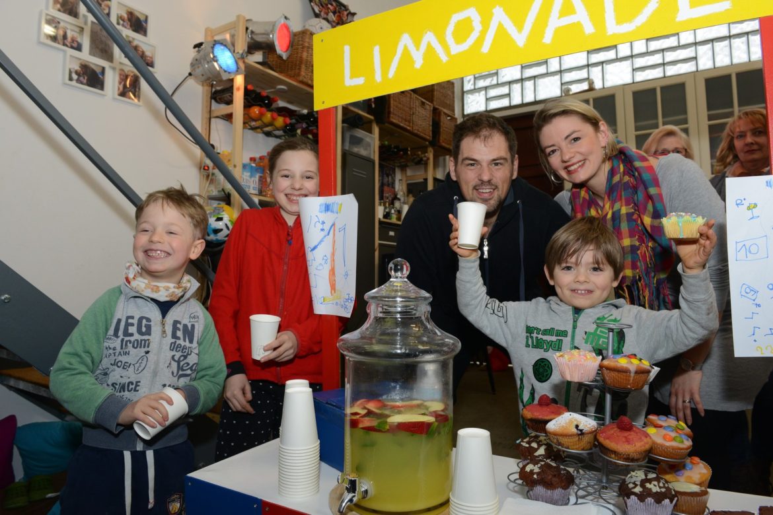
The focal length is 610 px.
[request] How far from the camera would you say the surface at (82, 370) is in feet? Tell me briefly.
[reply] Somewhere near 4 ft.
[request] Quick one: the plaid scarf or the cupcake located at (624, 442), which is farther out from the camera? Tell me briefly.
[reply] The plaid scarf is deeper.
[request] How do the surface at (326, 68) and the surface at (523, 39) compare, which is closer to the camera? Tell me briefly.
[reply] The surface at (523, 39).
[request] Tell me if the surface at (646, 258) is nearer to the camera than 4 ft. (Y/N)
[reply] N.
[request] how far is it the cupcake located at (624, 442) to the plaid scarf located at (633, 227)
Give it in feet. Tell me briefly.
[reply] roughly 3 ft
